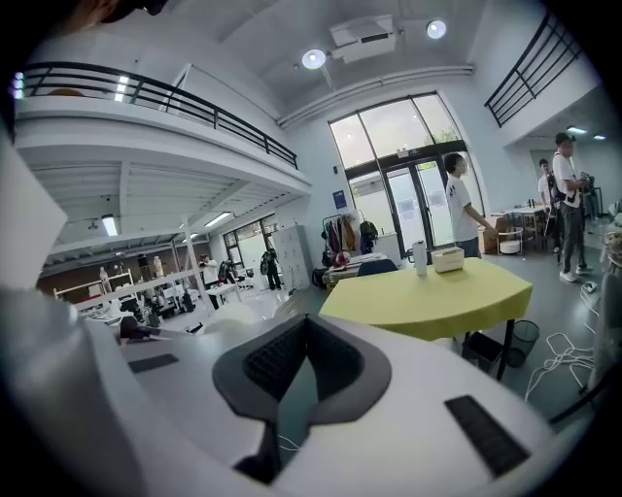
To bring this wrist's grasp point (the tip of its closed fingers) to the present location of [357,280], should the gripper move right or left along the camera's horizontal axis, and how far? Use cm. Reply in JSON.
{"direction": "right", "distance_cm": 41.0}

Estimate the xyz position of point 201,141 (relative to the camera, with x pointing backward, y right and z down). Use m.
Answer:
(-1.356, -1.346, -1.293)

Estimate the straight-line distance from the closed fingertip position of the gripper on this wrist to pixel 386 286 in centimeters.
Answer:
99.5

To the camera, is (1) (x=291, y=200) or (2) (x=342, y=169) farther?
(1) (x=291, y=200)

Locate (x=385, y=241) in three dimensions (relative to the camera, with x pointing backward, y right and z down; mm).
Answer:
(-3255, 1796, -81)

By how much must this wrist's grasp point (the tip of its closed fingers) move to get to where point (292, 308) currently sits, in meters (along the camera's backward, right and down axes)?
(-2.684, -0.345, 1.223)

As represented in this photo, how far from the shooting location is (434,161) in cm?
283.5

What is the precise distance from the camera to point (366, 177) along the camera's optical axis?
145.07 inches

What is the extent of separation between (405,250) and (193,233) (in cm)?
685.4

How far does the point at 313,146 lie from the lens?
3.874 m

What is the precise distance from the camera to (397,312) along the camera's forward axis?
62.0 cm

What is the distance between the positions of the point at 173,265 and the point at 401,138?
8845 mm

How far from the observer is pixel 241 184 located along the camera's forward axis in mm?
2562

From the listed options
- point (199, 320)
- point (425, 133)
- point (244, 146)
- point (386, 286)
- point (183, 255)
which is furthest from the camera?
point (183, 255)

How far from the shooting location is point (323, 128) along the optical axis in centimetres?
368.8

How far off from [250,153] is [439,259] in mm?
2674

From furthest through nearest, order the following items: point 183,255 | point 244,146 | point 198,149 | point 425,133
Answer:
1. point 183,255
2. point 425,133
3. point 244,146
4. point 198,149

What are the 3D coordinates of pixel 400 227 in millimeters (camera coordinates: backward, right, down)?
(-3523, 2424, -453)

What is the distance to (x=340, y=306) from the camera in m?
0.852

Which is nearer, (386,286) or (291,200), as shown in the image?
(386,286)

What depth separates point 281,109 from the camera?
3341 millimetres

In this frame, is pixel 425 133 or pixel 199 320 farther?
pixel 425 133

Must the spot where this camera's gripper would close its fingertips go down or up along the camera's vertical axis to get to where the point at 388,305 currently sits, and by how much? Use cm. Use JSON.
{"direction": "down", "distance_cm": 27.5}

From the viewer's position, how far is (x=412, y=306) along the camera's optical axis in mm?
616

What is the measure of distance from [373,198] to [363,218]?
0.751 meters

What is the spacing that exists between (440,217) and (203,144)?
5022 mm

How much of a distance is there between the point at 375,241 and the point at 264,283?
155.08 inches
